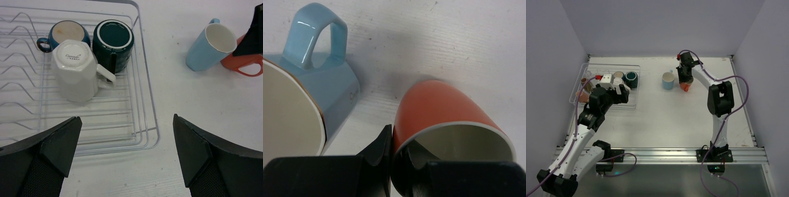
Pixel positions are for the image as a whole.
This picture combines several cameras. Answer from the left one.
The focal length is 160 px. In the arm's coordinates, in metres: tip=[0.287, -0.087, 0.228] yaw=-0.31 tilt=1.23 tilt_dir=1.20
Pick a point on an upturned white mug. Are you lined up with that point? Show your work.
Upturned white mug: at (74, 72)
Going straight down, the gripper lands at: (111, 147)
Error right in the picture ≈ -0.070 m
Error up in the picture ≈ 0.096 m
Picture right, in the arm's axes = (cos(yaw), sin(yaw)) = (cos(-0.31), sin(-0.31)) = (0.952, -0.305)
Picture up, in the arm's axes = (-sin(yaw), cos(yaw)) = (0.305, 0.952)
Move = error right · picture right + error up · picture up = -0.070 · (0.952, -0.305) + 0.096 · (0.305, 0.952) = (-0.037, 0.113) m
New position = tip + move = (0.287, -0.087) + (-0.037, 0.113) = (0.250, 0.026) m
Length of the move = √((-0.037)² + 0.113²) = 0.119 m
Lined up (within 0.02 m)? 0.119 ≥ 0.02, so no
